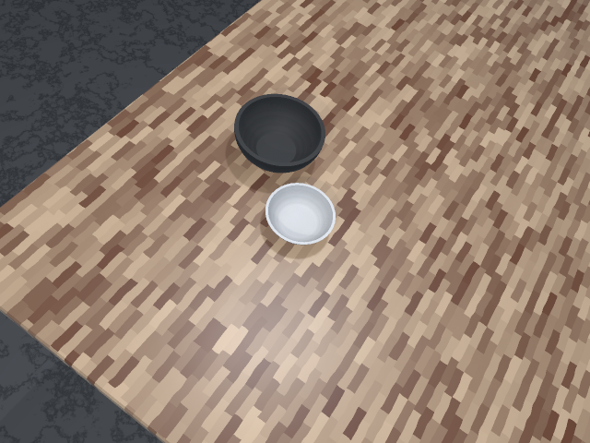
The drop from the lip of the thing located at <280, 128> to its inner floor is 4cm.
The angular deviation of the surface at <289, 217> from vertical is 90 deg.
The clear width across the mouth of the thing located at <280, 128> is 10cm.
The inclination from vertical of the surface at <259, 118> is 38 deg.
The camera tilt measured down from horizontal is 59 deg.
